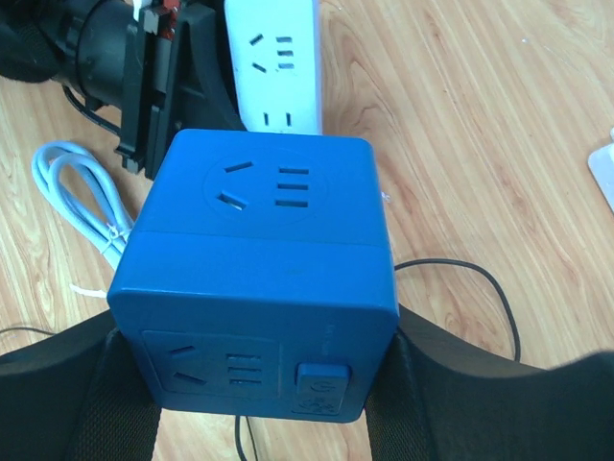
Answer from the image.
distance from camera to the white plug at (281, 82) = 19.8 centimetres.
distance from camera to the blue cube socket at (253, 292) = 8.2 centimetres.
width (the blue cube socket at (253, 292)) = 5.7 centimetres.
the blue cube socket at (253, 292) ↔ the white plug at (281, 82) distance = 14.3 centimetres.
